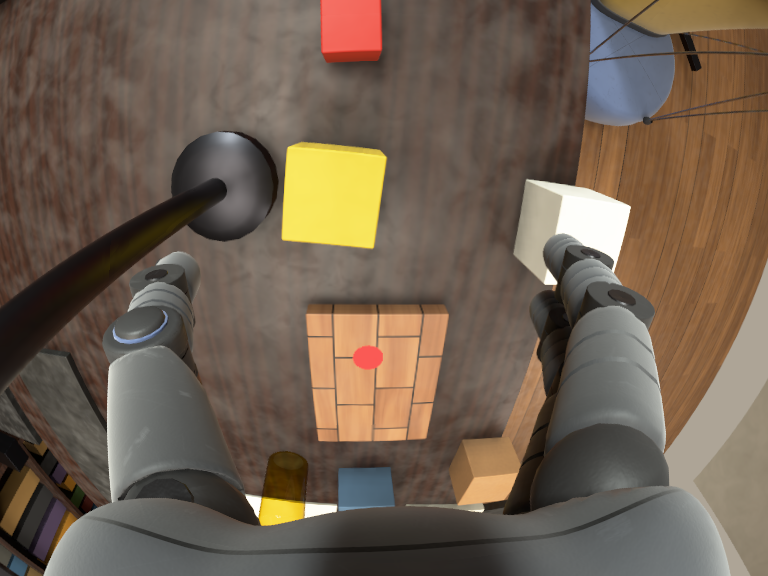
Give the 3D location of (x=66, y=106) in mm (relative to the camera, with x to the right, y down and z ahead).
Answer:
(-377, -215, 252)

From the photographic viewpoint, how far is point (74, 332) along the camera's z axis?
38.6 centimetres

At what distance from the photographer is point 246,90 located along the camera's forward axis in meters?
0.285

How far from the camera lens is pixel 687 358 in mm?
1649

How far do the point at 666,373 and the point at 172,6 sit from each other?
8.596 ft

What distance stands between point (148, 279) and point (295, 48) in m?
0.275

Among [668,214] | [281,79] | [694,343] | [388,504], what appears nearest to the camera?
[281,79]

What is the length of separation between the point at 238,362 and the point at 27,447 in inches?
76.08

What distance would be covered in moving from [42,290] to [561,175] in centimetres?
44.1

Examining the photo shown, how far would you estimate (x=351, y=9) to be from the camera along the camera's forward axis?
221 millimetres

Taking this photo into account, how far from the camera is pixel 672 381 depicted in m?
1.729

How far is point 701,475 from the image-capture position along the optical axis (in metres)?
2.878

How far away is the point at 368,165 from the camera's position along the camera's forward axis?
26.5 centimetres

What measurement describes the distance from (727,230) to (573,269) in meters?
2.172

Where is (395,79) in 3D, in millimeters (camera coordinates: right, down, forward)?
(11, -200, 294)

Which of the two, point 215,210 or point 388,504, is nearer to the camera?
point 215,210

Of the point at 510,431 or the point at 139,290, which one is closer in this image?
the point at 139,290

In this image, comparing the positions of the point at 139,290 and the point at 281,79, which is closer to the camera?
the point at 139,290

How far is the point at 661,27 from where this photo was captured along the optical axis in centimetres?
58.6

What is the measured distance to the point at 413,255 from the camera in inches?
14.93

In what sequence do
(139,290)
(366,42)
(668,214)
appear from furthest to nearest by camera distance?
(668,214) > (366,42) > (139,290)

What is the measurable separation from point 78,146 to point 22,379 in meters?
0.508

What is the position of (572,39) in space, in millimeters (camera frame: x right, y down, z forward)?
(206, -272, 275)
